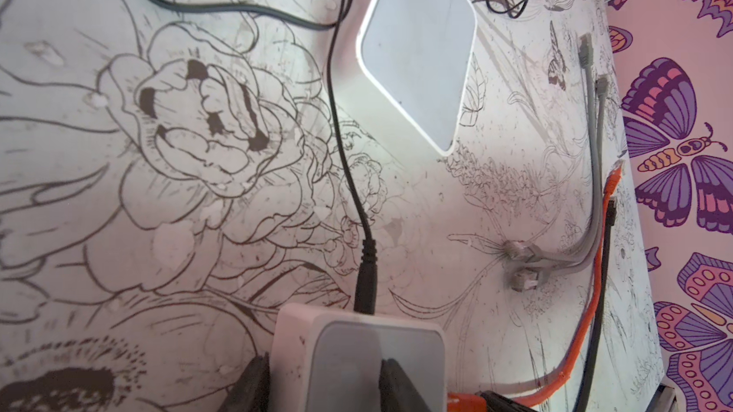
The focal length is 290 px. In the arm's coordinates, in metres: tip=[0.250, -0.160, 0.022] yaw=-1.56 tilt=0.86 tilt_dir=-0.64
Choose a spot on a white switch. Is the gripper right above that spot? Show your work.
White switch: at (357, 342)
Going straight down, the gripper lands at: (322, 378)
Error right in the image ≈ 0.004 m
Error up in the image ≈ 0.012 m
Image right, in the arm's axes = (cos(yaw), sin(yaw)) = (cos(-1.56), sin(-1.56)) = (0.011, -1.000)
Image up, in the arm's axes = (-sin(yaw), cos(yaw)) = (1.000, 0.011)
Move = error right × image right + error up × image up = 0.004 × (0.011, -1.000) + 0.012 × (1.000, 0.011) = (0.012, -0.004) m
Goal = tip + move = (0.250, -0.160) + (0.012, -0.004) = (0.262, -0.164) m
Distance to move = √(0.012² + (-0.004)²) = 0.013 m
Lined up (within 0.02 m)? 0.013 < 0.02, so yes
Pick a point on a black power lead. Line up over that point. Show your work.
Black power lead: at (364, 280)
Going straight down, the gripper lands at: (322, 378)
Error right in the image ≈ 0.021 m
Error up in the image ≈ 0.028 m
Image right, in the arm's axes = (cos(yaw), sin(yaw)) = (cos(-1.56), sin(-1.56)) = (0.011, -1.000)
Image up, in the arm's axes = (-sin(yaw), cos(yaw)) = (1.000, 0.011)
Move = error right × image right + error up × image up = 0.021 × (0.011, -1.000) + 0.028 × (1.000, 0.011) = (0.028, -0.021) m
Goal = tip + move = (0.250, -0.160) + (0.028, -0.021) = (0.278, -0.181) m
Distance to move = √(0.028² + (-0.021)²) = 0.035 m
Already lined up (within 0.02 m)? 0.035 ≥ 0.02, so no
